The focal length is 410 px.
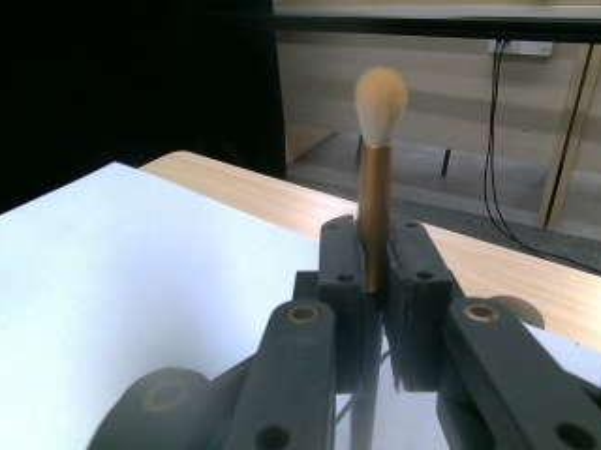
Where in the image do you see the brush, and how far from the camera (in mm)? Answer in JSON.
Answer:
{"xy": [374, 188], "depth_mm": 90}

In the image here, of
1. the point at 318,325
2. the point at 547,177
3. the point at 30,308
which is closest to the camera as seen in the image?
the point at 318,325

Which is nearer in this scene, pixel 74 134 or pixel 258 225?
pixel 258 225

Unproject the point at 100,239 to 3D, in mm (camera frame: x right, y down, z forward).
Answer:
(-208, 15, 445)

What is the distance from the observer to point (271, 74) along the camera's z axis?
131.2 cm

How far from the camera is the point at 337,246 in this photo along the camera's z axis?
3.64 inches

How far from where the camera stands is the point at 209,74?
1.472 metres

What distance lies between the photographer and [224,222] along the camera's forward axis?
1.444 feet

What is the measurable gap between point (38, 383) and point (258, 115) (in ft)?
4.036

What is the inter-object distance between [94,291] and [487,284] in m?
0.339

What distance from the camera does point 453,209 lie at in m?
1.600

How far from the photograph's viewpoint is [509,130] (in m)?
1.278

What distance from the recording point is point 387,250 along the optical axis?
9.1 cm

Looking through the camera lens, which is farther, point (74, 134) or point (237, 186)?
point (74, 134)

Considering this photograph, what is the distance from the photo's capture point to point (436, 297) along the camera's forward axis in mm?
74

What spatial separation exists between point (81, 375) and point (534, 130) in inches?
53.34

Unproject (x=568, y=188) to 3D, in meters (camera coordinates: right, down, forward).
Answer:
(0.897, -0.123, 1.292)

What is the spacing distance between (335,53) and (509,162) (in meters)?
0.748
